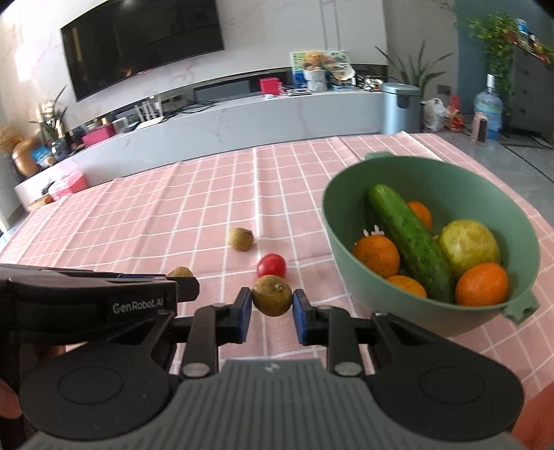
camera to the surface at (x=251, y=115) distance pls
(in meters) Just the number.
1.490
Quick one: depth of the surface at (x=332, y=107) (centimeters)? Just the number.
148.6
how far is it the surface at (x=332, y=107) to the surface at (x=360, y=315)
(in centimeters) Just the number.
158.6
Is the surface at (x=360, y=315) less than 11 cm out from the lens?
no
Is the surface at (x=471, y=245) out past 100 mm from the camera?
yes
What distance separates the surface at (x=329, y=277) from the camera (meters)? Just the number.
0.235
